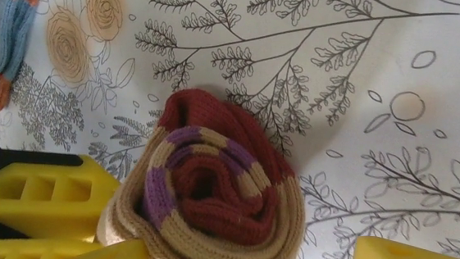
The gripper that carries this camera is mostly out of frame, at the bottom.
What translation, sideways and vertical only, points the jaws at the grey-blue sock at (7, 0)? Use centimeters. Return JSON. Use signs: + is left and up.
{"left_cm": 12.8, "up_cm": 6.3}
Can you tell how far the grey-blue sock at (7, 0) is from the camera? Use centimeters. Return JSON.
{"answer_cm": 16.8}
